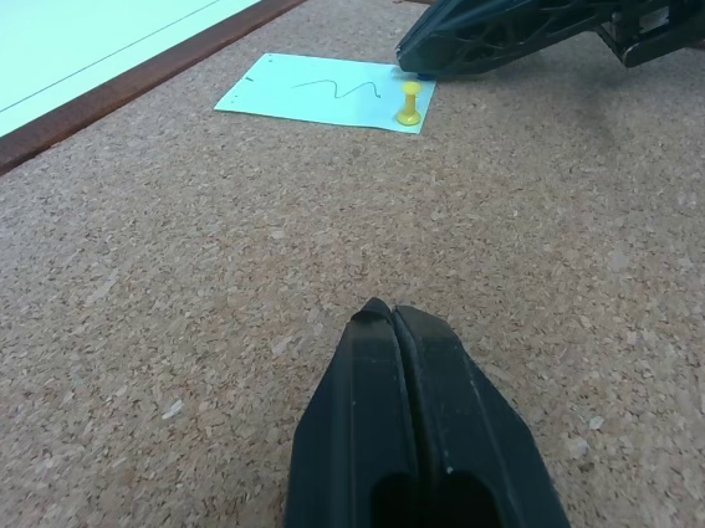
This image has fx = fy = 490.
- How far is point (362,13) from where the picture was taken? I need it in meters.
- About 0.245 meters.
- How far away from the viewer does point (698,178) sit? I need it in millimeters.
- 144 millimeters from the camera.
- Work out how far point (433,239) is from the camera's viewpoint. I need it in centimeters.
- Estimated at 12.9 centimeters.
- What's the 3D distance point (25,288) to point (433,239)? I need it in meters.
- approx 0.104 meters
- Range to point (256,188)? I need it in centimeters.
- The depth is 14.7 centimeters.
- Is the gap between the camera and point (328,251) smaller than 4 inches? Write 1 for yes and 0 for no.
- 0
